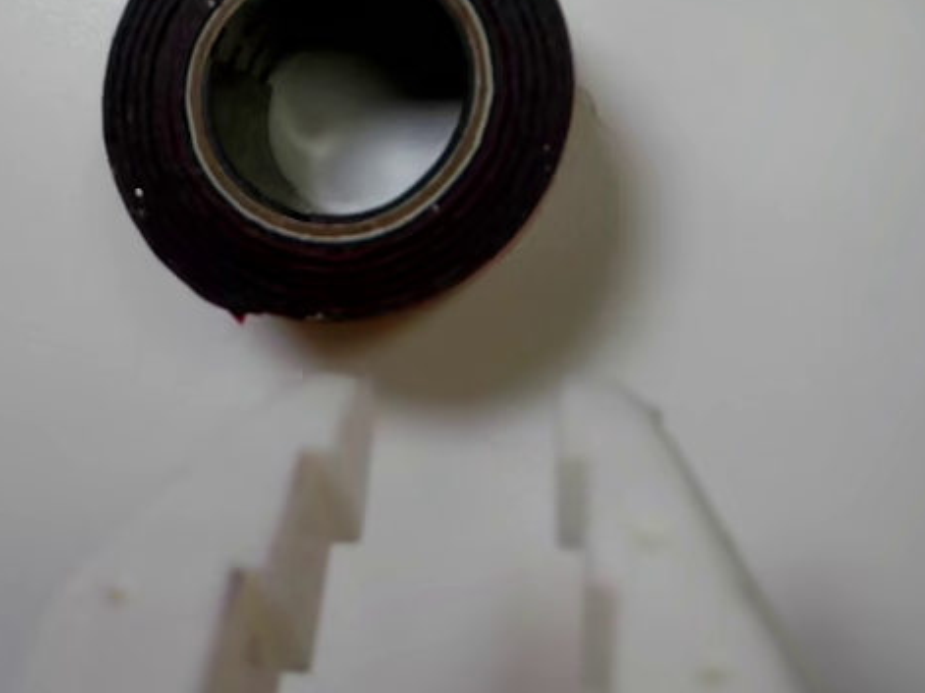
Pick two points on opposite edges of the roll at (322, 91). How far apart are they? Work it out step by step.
Physical size ~ 13.8 cm
Edge pixels: (105, 91), (574, 91)
Apparent size = 574 - 105 = 469 px
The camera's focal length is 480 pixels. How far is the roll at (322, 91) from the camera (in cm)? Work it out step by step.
Distance = focal length * physical size / apparent size = 480 * 13.8 / 469 = 14.1 cm
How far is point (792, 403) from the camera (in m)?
0.17
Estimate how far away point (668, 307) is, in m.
0.17
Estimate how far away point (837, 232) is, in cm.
17.0
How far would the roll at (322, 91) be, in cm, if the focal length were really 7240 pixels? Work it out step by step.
Distance = focal length * physical size / apparent size = 7240 * 13.8 / 469 = 213.0 cm
